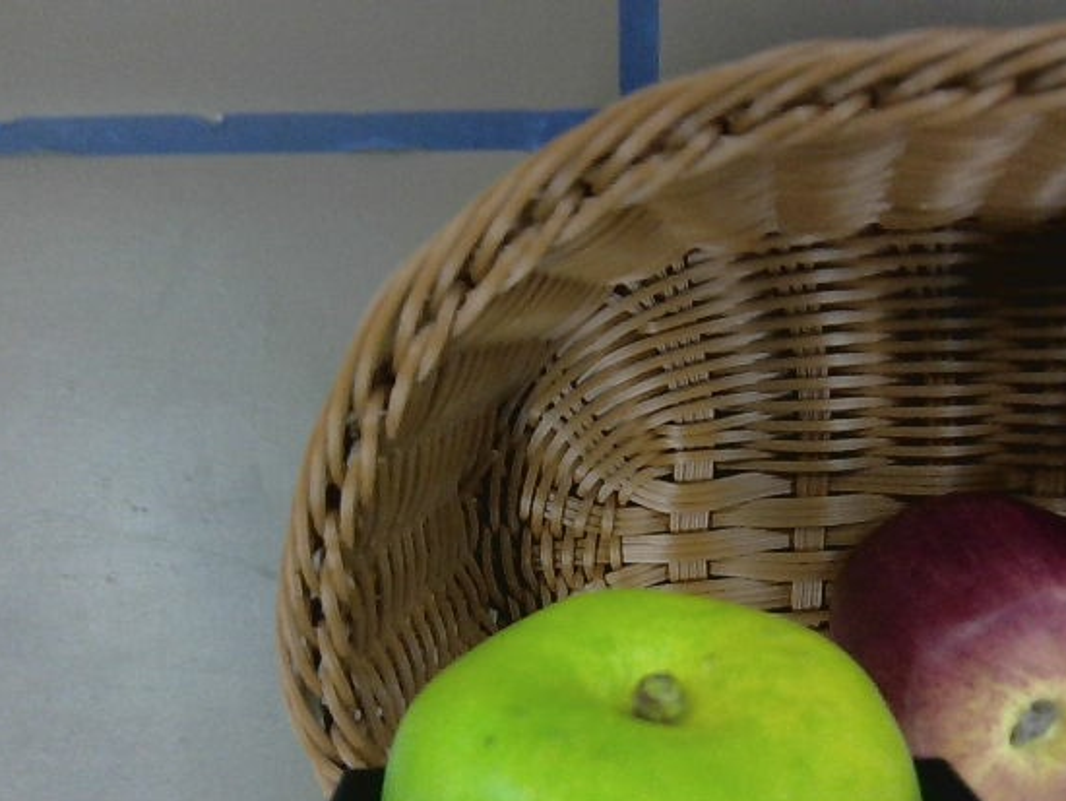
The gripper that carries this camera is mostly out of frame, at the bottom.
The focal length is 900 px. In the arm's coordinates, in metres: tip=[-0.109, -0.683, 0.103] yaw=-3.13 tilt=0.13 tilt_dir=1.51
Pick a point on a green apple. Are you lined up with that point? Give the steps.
Green apple: at (661, 761)
Spot straight below the gripper: (619, 588)
Gap right in the picture ≈ 0.000 m
Gap up in the picture ≈ 0.027 m (as if seen from straight overhead; perspective puts the point's pixel below the landing spot)
Picture right, in the arm's axes = (cos(yaw), sin(yaw)) = (cos(-3.13), sin(-3.13)) = (-1.000, -0.012)
Picture up, in the arm's axes = (-sin(yaw), cos(yaw)) = (0.012, -1.000)
Move = gap right × picture right + gap up × picture up = 0.000 × (-1.000, -0.012) + 0.027 × (0.012, -1.000) = (0.000, -0.027) m
Target = tip + move = (-0.109, -0.683) + (0.000, -0.027) = (-0.109, -0.710) m
Length of the move = √(0.000² + (-0.027)²) = 0.027 m
Lined up (within 0.02 m)? 0.027 ≥ 0.02, so no
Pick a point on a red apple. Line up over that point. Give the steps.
Red apple: at (1024, 658)
Spot straight below the gripper: (619, 588)
Gap right in the picture ≈ 0.081 m
Gap up in the picture ≈ 0.008 m (as if seen from straight overhead; perspective puts the point's pixel below the landing spot)
Picture right, in the arm's axes = (cos(yaw), sin(yaw)) = (cos(-3.13), sin(-3.13)) = (-1.000, -0.012)
Picture up, in the arm's axes = (-sin(yaw), cos(yaw)) = (0.012, -1.000)
Move = gap right × picture right + gap up × picture up = 0.081 × (-1.000, -0.012) + 0.008 × (0.012, -1.000) = (-0.081, -0.009) m
Target = tip + move = (-0.109, -0.683) + (-0.081, -0.009) = (-0.190, -0.692) m
Length of the move = √((-0.081)² + (-0.009)²) = 0.081 m
Lined up before moving (within 0.02 m)? 0.081 ≥ 0.02, so no
